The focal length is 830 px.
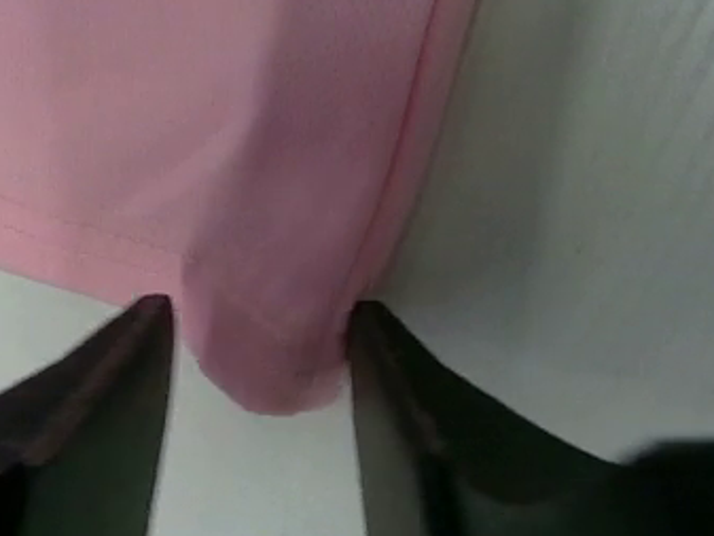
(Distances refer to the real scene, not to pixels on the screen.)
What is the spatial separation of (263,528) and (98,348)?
10.0 centimetres

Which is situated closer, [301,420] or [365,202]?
[365,202]

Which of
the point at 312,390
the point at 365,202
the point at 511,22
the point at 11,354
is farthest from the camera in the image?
the point at 11,354

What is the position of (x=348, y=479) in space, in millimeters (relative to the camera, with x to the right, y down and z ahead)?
(-2, 46, 182)

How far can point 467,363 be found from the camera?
15.6 centimetres

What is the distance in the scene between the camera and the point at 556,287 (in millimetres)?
142

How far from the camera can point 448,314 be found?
0.496ft

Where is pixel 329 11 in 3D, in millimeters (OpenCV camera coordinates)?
(-4, -39, 125)

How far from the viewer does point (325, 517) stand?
0.191 meters

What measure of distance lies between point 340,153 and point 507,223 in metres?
0.030

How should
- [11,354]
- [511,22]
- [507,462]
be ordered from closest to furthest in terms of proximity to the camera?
[507,462]
[511,22]
[11,354]

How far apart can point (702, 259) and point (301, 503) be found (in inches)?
4.05

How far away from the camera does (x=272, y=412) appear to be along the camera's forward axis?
172 millimetres

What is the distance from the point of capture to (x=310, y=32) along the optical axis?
0.417 feet

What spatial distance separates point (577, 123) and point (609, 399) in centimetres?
5.4

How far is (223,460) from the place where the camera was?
0.189 m

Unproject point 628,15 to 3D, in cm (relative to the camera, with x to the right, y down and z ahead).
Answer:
(3.7, -3.5, 11.6)

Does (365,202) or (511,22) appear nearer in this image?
(511,22)

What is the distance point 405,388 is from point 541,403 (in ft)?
0.210

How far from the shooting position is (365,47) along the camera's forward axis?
127mm

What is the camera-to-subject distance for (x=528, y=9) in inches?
4.66

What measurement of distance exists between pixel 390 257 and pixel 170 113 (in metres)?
0.046

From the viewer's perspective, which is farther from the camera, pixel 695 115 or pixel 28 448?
pixel 695 115
